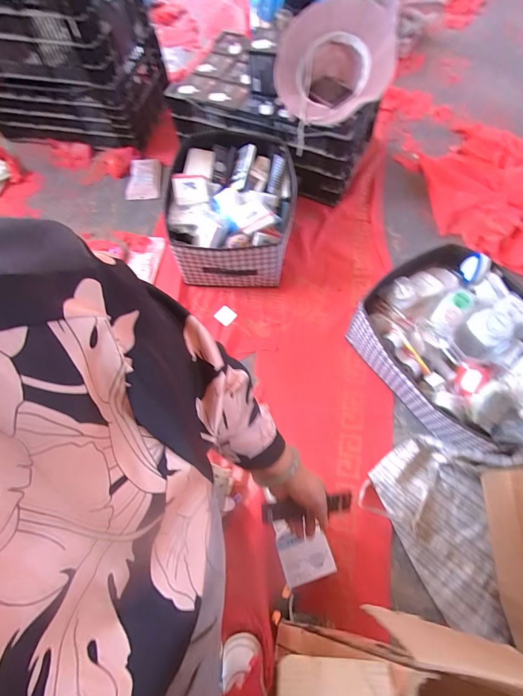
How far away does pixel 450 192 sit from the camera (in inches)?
43.21

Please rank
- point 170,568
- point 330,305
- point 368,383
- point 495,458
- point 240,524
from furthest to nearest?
point 330,305 → point 368,383 → point 240,524 → point 495,458 → point 170,568

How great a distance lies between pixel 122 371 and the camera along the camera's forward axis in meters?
0.169

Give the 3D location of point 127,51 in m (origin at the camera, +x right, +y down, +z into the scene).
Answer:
(-0.512, -1.135, 1.274)

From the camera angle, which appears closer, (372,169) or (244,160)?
(244,160)

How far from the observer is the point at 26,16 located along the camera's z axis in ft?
3.510

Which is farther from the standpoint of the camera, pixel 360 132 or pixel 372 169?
pixel 372 169

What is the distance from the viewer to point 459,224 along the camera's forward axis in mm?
1029

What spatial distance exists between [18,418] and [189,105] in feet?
4.087

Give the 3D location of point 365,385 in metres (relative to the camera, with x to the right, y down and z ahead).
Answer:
(0.273, 0.097, 0.872)

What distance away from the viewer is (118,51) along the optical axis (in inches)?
51.18

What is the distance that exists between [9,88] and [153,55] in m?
0.590

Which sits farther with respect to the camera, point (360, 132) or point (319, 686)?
point (360, 132)

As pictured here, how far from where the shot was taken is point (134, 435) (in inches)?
7.50

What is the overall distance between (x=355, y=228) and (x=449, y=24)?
121.2 cm

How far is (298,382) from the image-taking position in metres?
0.886

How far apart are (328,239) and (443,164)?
0.546 meters

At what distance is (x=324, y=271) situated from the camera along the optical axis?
100.0 centimetres

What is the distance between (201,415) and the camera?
30.3 centimetres

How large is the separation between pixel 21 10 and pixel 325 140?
1.067m

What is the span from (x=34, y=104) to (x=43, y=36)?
249 millimetres

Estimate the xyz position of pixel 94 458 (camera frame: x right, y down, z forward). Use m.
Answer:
(-0.079, 0.052, 0.157)

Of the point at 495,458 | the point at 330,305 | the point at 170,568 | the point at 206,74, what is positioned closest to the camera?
the point at 170,568
